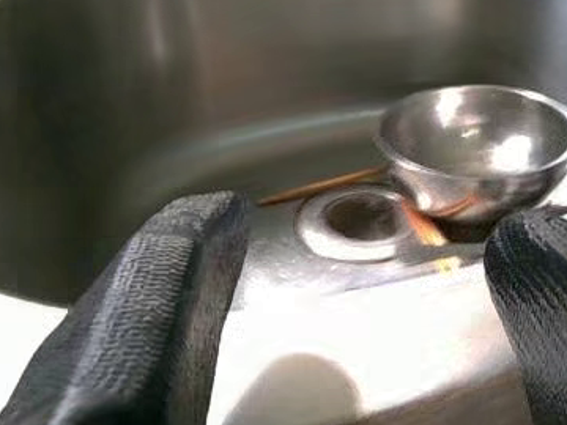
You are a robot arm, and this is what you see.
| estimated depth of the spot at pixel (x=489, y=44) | 0.556 m |
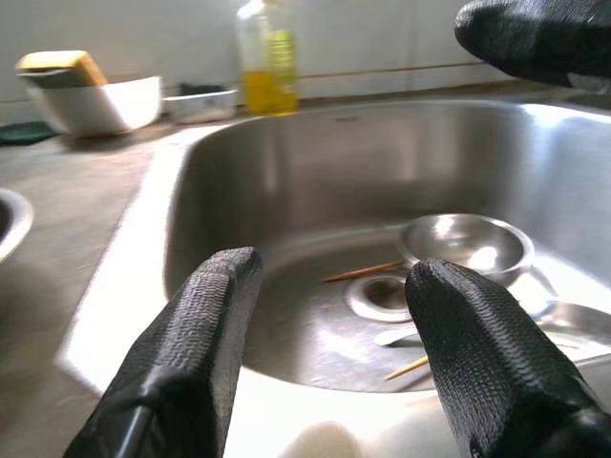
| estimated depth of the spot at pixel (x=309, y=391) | 0.117 m |
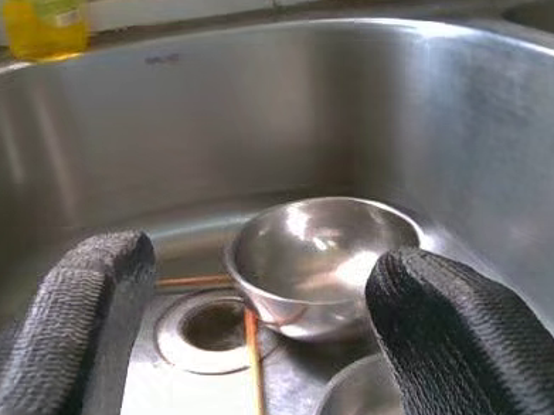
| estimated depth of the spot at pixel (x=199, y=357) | 0.459 m |
